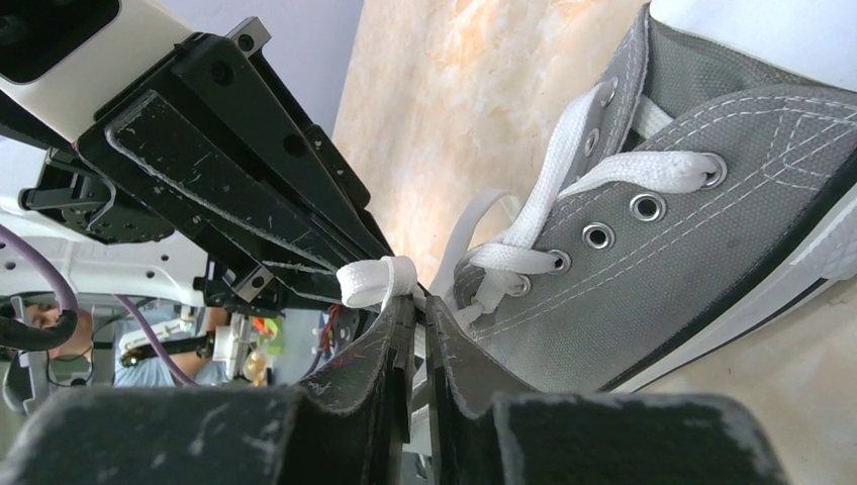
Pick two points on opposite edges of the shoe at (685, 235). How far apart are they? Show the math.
Real size ≈ 8.1 cm
Edges: (558, 125), (779, 316)
Size in pixels = √((779 - 558)² + (316 - 125)²) = 292 px
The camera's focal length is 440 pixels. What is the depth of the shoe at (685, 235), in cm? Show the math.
Distance = focal length · real size / size in pixels = 440 · 8.1 / 292 = 12.2 cm
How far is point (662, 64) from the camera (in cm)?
12.3
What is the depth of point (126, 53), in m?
0.137
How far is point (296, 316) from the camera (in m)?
0.752
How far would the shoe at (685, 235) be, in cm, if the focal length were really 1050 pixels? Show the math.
Distance = focal length · real size / size in pixels = 1050 · 8.1 / 292 = 29.1 cm
